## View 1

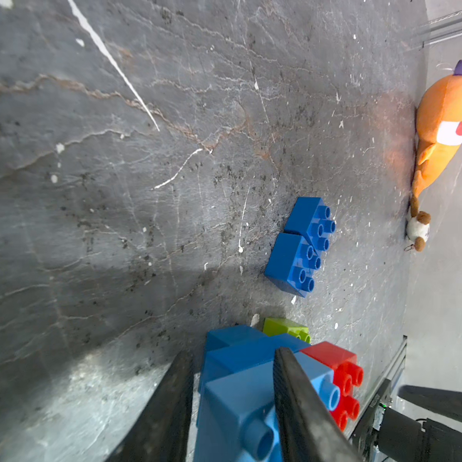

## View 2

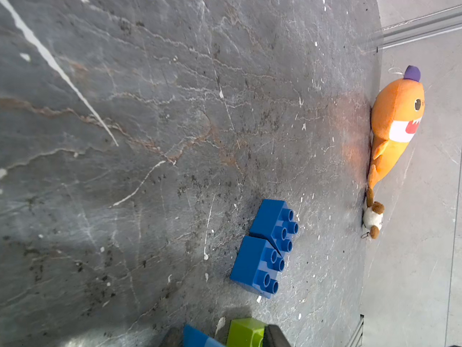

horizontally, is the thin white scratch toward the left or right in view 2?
left
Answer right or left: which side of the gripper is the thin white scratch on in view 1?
left
